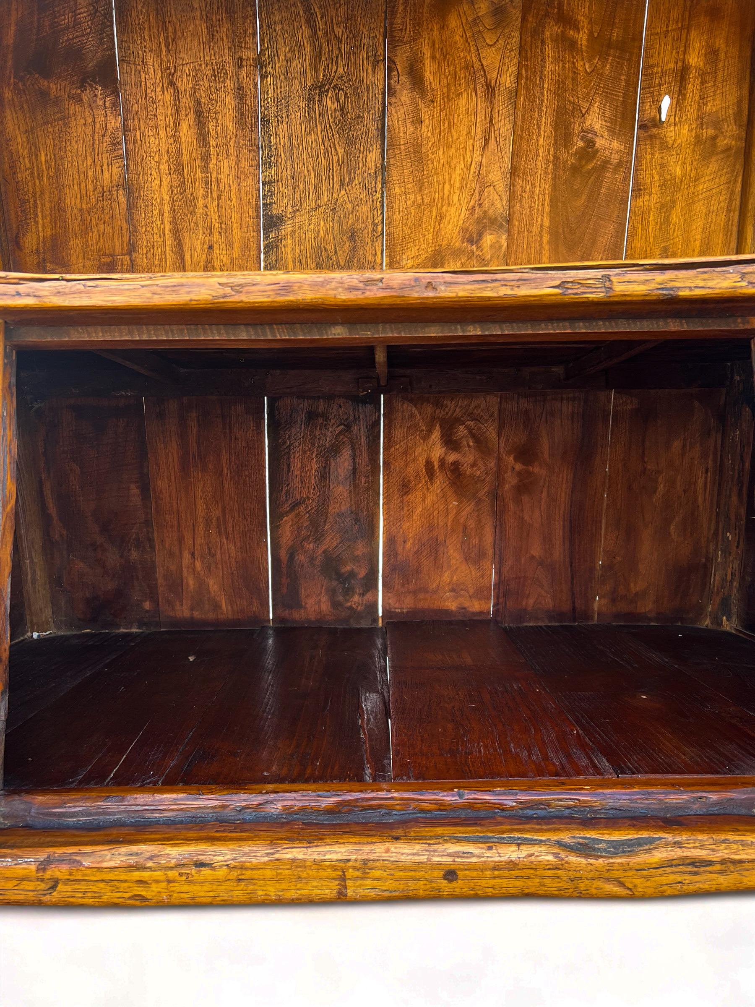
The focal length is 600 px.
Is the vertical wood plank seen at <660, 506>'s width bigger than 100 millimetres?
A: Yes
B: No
A

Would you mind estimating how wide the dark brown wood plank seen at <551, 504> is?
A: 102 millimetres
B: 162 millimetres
B

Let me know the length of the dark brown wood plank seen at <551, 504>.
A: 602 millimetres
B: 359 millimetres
B

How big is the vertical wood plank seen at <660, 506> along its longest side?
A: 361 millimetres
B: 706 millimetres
A

